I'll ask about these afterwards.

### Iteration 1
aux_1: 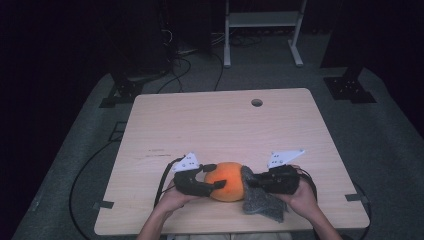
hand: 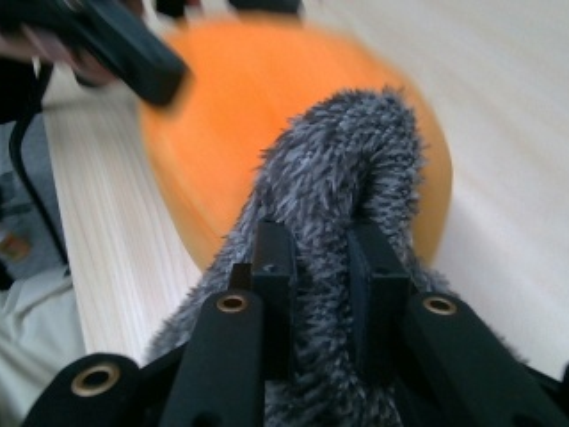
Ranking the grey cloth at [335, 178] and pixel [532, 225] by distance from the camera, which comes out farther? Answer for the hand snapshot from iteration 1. pixel [532, 225]

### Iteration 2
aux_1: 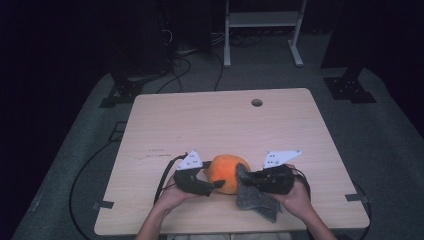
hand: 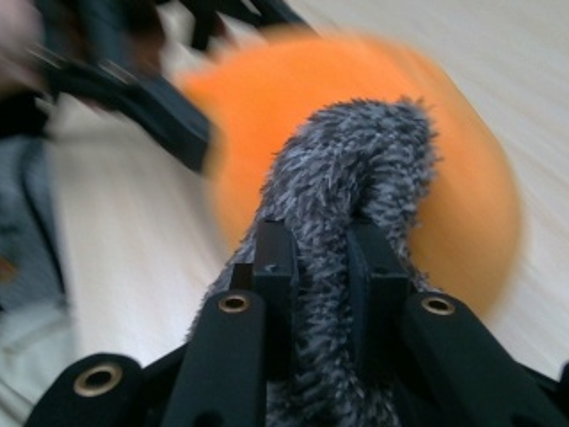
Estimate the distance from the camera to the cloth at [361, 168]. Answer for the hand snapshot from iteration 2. 9.6 cm
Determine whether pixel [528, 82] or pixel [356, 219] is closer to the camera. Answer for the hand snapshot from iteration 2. pixel [356, 219]
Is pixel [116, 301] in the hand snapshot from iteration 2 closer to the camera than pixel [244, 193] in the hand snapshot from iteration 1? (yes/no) no
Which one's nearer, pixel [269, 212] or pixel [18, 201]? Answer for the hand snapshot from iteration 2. pixel [269, 212]
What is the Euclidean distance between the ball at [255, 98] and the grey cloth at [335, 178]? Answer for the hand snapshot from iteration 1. 4.6 cm
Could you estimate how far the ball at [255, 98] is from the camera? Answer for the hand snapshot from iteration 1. 12.4 cm
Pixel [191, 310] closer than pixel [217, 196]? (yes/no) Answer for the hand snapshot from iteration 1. yes
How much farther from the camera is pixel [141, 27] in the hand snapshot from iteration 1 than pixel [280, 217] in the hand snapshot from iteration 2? 2.9 cm
